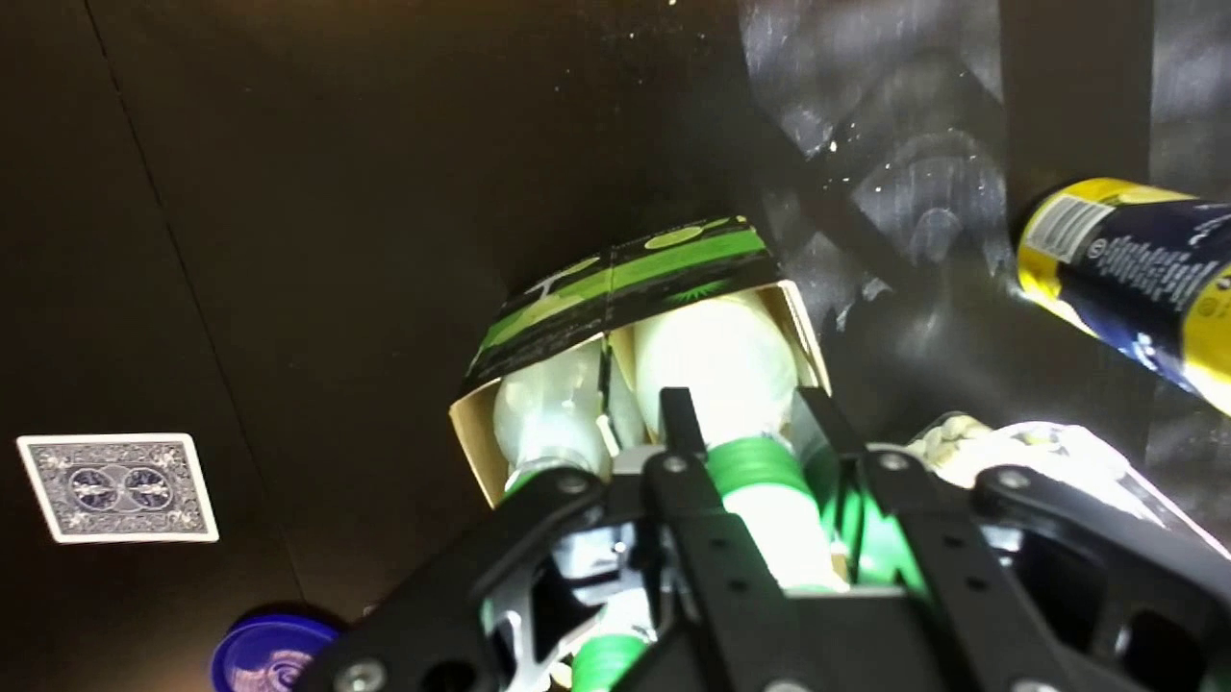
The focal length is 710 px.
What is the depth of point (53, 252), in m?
0.32
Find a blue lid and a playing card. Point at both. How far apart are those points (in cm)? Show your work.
Blue lid: pixel (271, 656), depth: about 40.0 cm
Playing card: pixel (120, 486), depth: about 36.5 cm
Offset across the image: about 12.0 cm
Depth offset = 40.0 - 36.5 = 3.5 cm
Distance = sqrt(offset across the image^2 + depth offset^2) = sqrt(12.0^2 + 3.5^2) = 12.5 cm
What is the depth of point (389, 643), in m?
0.08
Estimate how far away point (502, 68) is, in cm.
28.2
